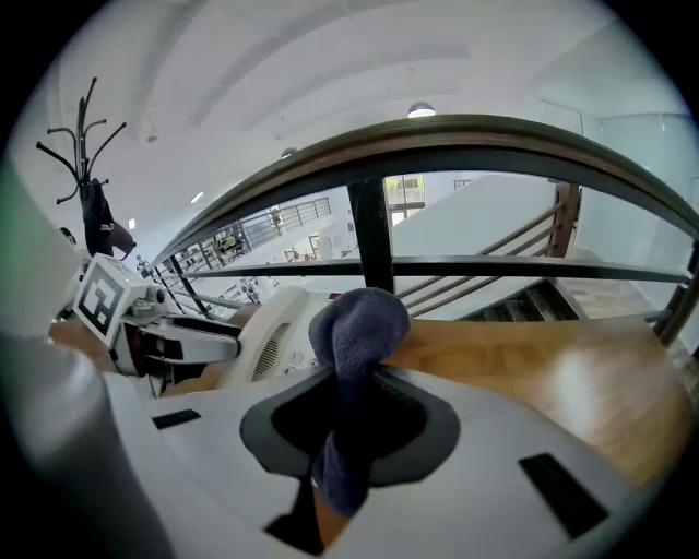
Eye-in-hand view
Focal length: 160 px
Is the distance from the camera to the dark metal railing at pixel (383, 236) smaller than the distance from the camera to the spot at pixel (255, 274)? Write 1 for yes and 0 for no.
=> 1
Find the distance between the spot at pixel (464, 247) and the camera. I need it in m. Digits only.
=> 1.622
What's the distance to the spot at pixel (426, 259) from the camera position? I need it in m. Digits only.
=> 0.286
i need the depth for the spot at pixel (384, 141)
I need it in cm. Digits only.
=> 17.9
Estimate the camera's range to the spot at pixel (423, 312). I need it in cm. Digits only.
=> 212.1
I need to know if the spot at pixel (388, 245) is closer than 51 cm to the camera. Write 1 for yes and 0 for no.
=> 1
